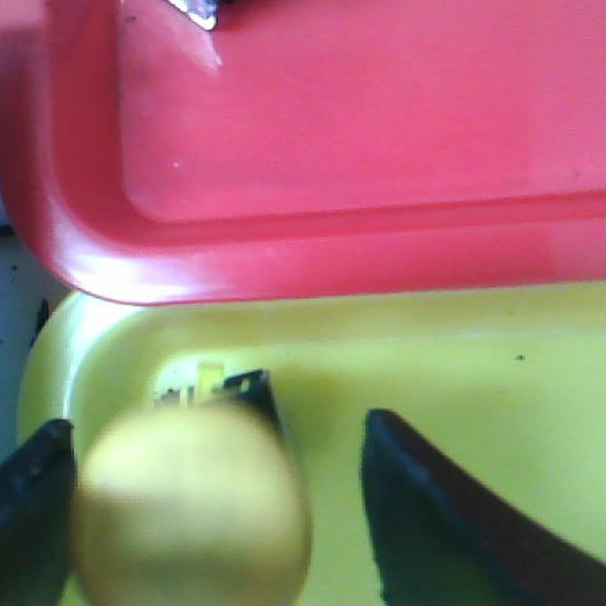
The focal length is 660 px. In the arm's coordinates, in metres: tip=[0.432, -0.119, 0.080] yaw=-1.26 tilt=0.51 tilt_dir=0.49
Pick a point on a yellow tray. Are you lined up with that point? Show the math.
Yellow tray: at (523, 380)
Spot straight below the gripper: (233, 466)
Error right in the picture: about 0.068 m
Error up in the picture: about 0.014 m
Picture right, in the arm's axes = (cos(yaw), sin(yaw)) = (cos(-1.26), sin(-1.26)) = (0.306, -0.952)
Picture up, in the arm's axes = (-sin(yaw), cos(yaw)) = (0.952, 0.306)
Move = error right * picture right + error up * picture up = 0.068 * (0.306, -0.952) + 0.014 * (0.952, 0.306) = (0.034, -0.060) m
Target = tip + move = (0.432, -0.119) + (0.034, -0.060) = (0.466, -0.179) m
Length of the move = sqrt(0.034^2 + (-0.060)^2) = 0.069 m
Lined up (within 0.02 m)? 0.069 >= 0.02, so no
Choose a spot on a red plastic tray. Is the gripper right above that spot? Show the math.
Red plastic tray: at (374, 133)
Spot straight below the gripper: (233, 466)
Error right in the picture: about 0.034 m
Error up in the picture: about 0.079 m
Picture right, in the arm's axes = (cos(yaw), sin(yaw)) = (cos(-1.26), sin(-1.26)) = (0.306, -0.952)
Picture up, in the arm's axes = (-sin(yaw), cos(yaw)) = (0.952, 0.306)
Move = error right * picture right + error up * picture up = 0.034 * (0.306, -0.952) + 0.079 * (0.952, 0.306) = (0.086, -0.008) m
Target = tip + move = (0.432, -0.119) + (0.086, -0.008) = (0.518, -0.127) m
Length of the move = sqrt(0.086^2 + (-0.008)^2) = 0.086 m
Lined up (within 0.02 m)? 0.086 >= 0.02, so no
